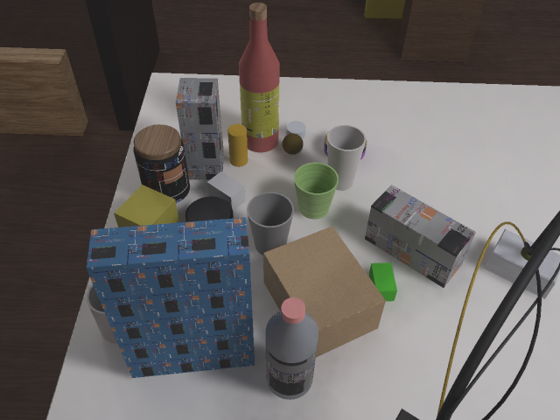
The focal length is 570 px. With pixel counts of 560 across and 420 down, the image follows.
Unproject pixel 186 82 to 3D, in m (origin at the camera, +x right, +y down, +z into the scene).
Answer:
(-0.165, -0.225, 1.013)

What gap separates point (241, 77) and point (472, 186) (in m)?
0.496

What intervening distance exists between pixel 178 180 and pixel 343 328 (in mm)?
407

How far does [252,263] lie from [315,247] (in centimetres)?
13.6

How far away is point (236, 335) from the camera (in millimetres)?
789

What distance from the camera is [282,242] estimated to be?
3.190 ft

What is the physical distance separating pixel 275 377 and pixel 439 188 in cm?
52.8

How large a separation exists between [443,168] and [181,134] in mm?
522

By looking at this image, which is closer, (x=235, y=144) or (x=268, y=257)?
(x=268, y=257)

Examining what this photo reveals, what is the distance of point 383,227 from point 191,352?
0.382m

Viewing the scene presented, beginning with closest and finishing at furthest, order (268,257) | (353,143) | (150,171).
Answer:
(268,257)
(150,171)
(353,143)

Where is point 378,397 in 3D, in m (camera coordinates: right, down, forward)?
(0.144, 0.274, 0.833)

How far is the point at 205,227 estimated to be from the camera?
676 mm

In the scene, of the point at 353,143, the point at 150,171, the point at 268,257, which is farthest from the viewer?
the point at 353,143

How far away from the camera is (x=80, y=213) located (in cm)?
190.2

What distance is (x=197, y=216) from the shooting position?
1.010 meters

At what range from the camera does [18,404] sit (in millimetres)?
1475

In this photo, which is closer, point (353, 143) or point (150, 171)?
point (150, 171)

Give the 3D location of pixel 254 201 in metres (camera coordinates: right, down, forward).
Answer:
(-0.043, -0.014, 0.963)

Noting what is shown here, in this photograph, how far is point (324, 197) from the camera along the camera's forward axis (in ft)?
3.275

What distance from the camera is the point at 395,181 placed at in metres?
1.122

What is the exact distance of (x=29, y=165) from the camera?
2.044 m
